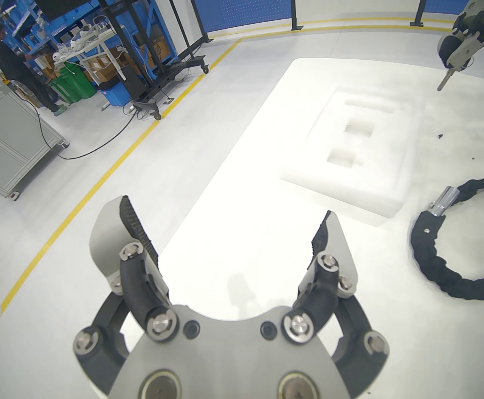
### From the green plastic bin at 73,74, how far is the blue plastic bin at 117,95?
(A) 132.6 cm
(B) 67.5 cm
A

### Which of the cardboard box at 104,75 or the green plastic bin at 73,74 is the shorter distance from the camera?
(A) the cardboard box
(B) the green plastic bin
A

